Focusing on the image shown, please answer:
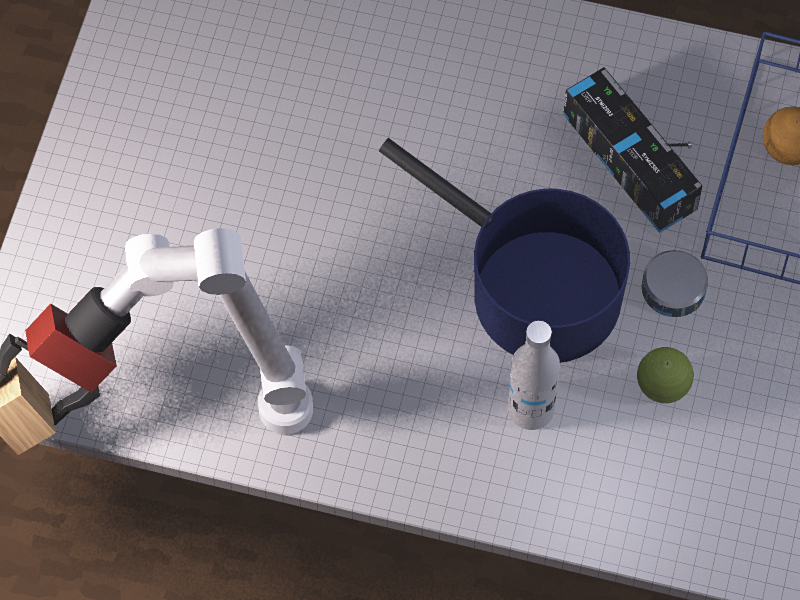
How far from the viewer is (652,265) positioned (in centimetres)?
346.0

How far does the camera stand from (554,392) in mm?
3324

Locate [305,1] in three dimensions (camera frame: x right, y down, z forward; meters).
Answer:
(-0.132, -0.416, 3.682)

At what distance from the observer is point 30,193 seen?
3550 millimetres

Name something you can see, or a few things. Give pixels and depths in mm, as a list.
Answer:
- block (24, 409): 3235 mm
- can (674, 283): 3448 mm

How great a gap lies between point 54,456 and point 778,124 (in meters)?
1.260

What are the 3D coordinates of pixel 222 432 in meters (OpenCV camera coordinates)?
(-0.228, 0.170, 3.396)

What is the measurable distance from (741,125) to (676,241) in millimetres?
200

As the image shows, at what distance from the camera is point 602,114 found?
11.552 ft

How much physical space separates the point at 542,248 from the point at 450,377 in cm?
22.3

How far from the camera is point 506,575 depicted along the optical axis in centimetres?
396.9

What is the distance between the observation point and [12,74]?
14.291ft

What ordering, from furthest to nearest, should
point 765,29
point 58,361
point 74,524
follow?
1. point 765,29
2. point 74,524
3. point 58,361

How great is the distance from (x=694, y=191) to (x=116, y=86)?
804 millimetres

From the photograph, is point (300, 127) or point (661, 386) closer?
point (661, 386)

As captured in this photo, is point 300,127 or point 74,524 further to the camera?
point 74,524

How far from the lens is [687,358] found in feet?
11.102

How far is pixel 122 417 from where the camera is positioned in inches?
134.06
